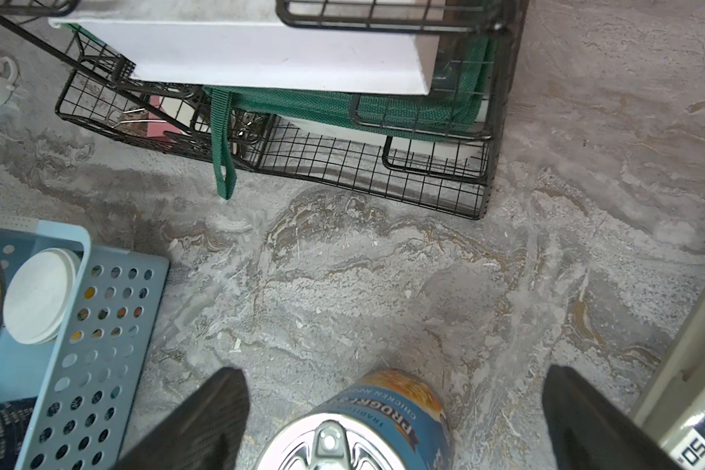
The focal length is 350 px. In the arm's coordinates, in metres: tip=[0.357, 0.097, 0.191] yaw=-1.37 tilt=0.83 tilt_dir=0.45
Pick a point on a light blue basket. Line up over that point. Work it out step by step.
Light blue basket: pixel (82, 370)
Spot straight below the gripper: (463, 342)
Error right in the picture: about -0.281 m
Error up in the picture: about -0.023 m
Picture right, in the arm's axes = (cos(yaw), sin(yaw)) = (cos(-1.37), sin(-1.37)) = (0.199, -0.980)
Picture up, in the arm's axes = (-sin(yaw), cos(yaw)) = (0.980, 0.199)
Move = error right * picture right + error up * picture up = -0.281 * (0.199, -0.980) + (-0.023) * (0.980, 0.199) = (-0.078, 0.271) m
New position = tip + move = (0.357, 0.097) + (-0.078, 0.271) = (0.279, 0.368) m
Length of the move = sqrt((-0.078)^2 + 0.271^2) = 0.282 m
Already lined up (within 0.02 m)? 0.282 >= 0.02, so no
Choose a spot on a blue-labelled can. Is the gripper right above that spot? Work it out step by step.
Blue-labelled can: pixel (367, 450)
Spot straight below the gripper: (463, 342)
Error right in the picture: about -0.034 m
Error up in the picture: about -0.036 m
Picture right, in the arm's axes = (cos(yaw), sin(yaw)) = (cos(-1.37), sin(-1.37)) = (0.199, -0.980)
Picture up, in the arm's axes = (-sin(yaw), cos(yaw)) = (0.980, 0.199)
Move = error right * picture right + error up * picture up = -0.034 * (0.199, -0.980) + (-0.036) * (0.980, 0.199) = (-0.042, 0.026) m
New position = tip + move = (0.357, 0.097) + (-0.042, 0.026) = (0.315, 0.123) m
Length of the move = sqrt((-0.042)^2 + 0.026^2) = 0.049 m
Lined up (within 0.02 m)? 0.049 >= 0.02, so no
